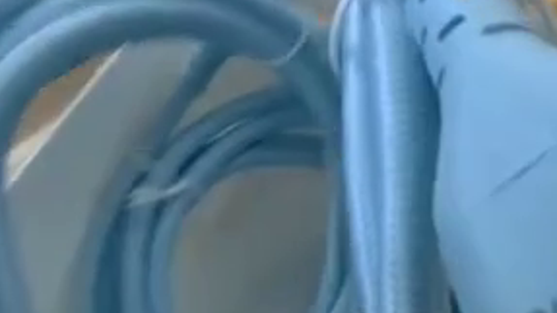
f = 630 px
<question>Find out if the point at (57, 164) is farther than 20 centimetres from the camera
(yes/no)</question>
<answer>No</answer>
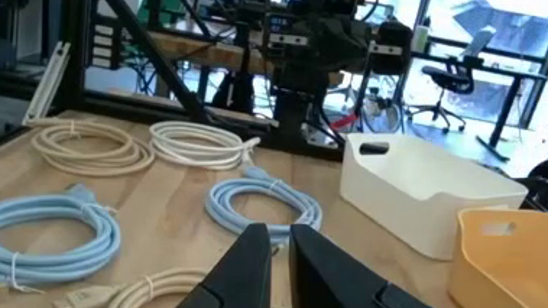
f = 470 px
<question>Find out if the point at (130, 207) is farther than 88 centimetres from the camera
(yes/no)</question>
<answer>No</answer>
